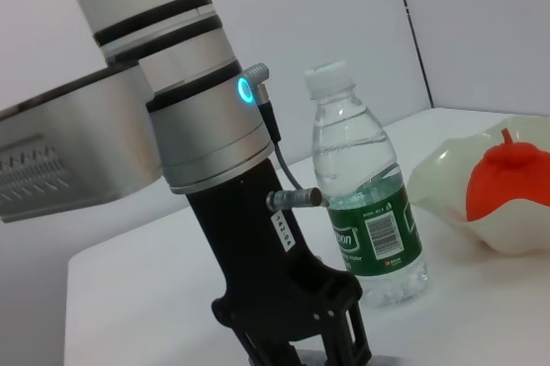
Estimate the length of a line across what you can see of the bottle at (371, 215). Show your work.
Actual span ≈ 17.6 cm
Edge pixels: (324, 66), (399, 301)
Apparent span = √((399 - 324)² + (301 - 66)²) = 247 px
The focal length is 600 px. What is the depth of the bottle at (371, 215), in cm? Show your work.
Distance from the camera = focal length · actual span / apparent span = 600 · 17.6 / 247 = 42.8 cm
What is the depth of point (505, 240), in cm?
42.9
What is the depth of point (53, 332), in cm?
84.1
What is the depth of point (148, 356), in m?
0.48
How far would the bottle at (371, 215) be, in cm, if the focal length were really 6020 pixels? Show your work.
Distance from the camera = focal length · actual span / apparent span = 6020 · 17.6 / 247 = 429.0 cm
